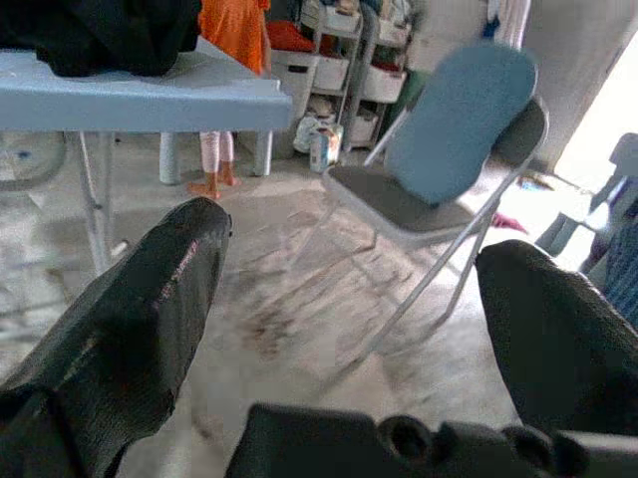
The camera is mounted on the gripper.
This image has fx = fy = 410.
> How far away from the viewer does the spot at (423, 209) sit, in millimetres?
1039
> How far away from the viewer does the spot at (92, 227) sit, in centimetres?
86
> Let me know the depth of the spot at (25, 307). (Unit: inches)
39
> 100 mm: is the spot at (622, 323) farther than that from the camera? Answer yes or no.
No
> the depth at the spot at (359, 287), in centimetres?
135
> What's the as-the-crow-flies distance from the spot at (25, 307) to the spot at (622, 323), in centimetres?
122
